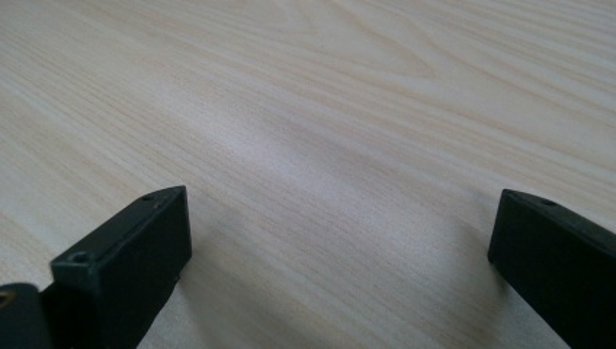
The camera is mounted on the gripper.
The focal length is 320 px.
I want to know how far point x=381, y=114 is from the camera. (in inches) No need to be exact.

5

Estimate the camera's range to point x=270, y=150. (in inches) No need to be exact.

5

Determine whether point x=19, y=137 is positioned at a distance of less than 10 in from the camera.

Yes

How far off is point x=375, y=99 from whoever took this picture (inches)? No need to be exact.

5

